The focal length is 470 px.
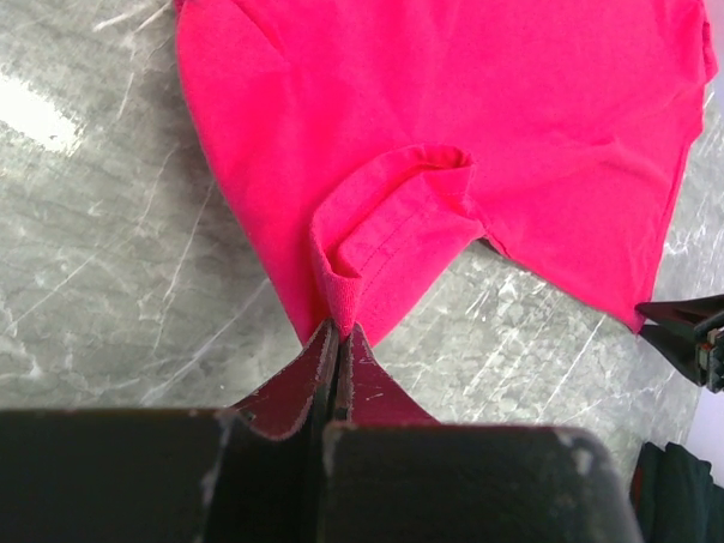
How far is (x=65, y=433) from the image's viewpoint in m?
0.033

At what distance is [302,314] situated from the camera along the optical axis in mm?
192

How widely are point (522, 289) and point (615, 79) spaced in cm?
21.4

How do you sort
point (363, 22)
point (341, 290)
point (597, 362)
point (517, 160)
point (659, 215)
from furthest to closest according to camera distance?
point (659, 215) > point (597, 362) > point (517, 160) > point (363, 22) > point (341, 290)

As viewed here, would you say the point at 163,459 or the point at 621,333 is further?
the point at 621,333

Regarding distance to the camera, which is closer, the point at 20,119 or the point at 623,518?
the point at 623,518

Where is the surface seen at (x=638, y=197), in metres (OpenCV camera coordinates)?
(0.288, -0.077, 0.485)

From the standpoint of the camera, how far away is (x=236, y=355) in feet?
0.788

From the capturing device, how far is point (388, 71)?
10.49 inches

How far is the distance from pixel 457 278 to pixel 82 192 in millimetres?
238

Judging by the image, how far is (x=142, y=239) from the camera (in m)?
0.206

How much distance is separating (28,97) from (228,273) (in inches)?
4.17

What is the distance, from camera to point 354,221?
0.225m

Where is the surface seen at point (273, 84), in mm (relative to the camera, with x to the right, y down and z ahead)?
(-41, -88, 221)

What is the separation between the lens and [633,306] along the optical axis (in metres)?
0.511

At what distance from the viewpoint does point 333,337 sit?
127 millimetres

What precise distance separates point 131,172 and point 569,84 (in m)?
0.339

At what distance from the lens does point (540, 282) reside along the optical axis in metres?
0.405

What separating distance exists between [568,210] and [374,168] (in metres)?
0.242

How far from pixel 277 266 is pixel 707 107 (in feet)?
2.170

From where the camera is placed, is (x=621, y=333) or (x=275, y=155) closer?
(x=275, y=155)

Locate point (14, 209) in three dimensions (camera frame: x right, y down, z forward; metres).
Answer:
(-0.132, -0.024, 0.177)

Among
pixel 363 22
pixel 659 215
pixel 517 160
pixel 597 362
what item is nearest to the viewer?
pixel 363 22
